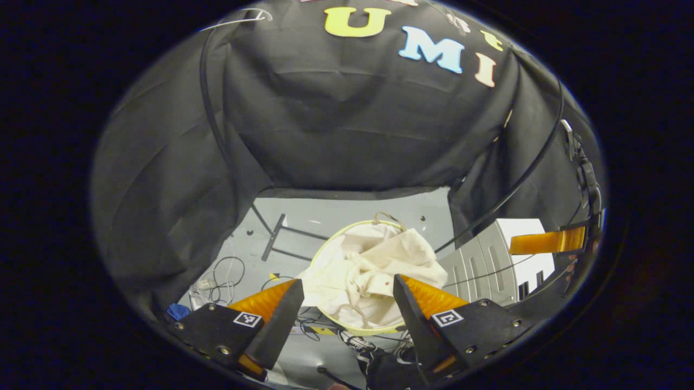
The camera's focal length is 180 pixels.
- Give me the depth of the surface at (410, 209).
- 35.4 inches
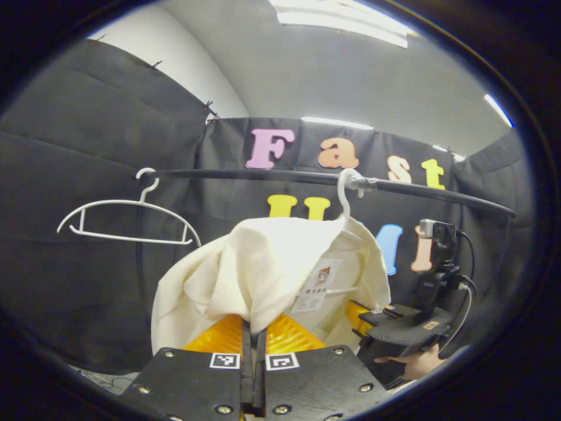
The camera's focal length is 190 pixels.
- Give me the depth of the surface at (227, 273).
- 4.9 inches
